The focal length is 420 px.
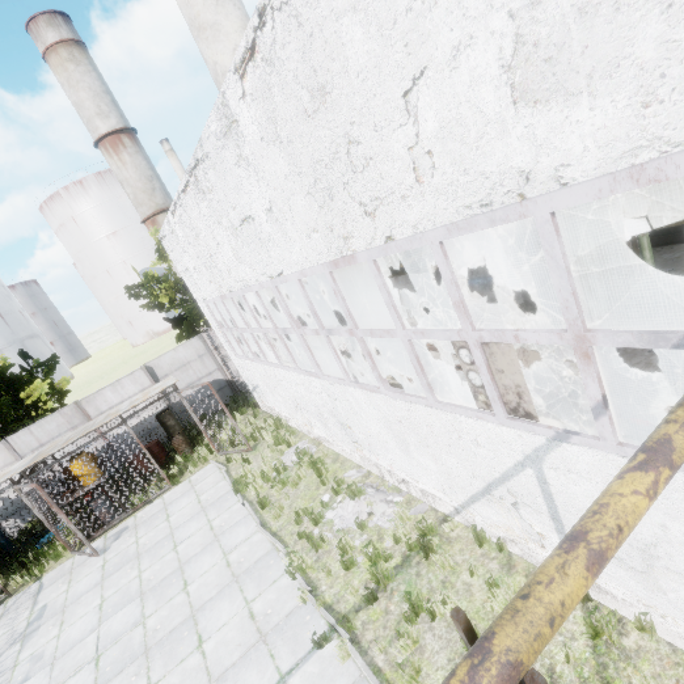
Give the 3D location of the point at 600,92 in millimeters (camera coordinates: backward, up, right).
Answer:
(-2522, 1483, 1551)

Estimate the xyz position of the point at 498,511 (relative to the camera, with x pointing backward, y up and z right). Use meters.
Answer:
(-6.09, -2.57, 2.37)

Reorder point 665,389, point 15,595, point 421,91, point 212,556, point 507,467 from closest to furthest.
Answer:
point 421,91, point 507,467, point 665,389, point 212,556, point 15,595

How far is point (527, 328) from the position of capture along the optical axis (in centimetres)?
403

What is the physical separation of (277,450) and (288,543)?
4.28 metres

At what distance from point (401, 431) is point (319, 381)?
9.70ft

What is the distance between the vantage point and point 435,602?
6.03 metres

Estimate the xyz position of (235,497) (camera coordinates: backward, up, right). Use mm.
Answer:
(-12230, -4593, -3112)

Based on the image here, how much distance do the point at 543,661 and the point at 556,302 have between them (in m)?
7.17

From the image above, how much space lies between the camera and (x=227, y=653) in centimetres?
716

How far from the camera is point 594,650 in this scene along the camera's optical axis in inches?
185

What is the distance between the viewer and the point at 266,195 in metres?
6.98

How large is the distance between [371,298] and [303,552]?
10041mm

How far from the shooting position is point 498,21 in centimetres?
281

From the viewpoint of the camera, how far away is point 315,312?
315 inches

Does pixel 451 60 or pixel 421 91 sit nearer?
pixel 451 60

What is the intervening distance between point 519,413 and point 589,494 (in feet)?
3.58

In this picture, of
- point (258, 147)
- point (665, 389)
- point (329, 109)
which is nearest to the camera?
point (329, 109)

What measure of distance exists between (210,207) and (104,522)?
38.3ft

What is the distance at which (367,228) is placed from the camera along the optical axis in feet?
16.9

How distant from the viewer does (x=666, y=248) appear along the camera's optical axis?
14.2m

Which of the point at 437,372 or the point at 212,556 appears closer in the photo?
the point at 437,372

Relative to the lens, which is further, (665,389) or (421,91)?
(665,389)
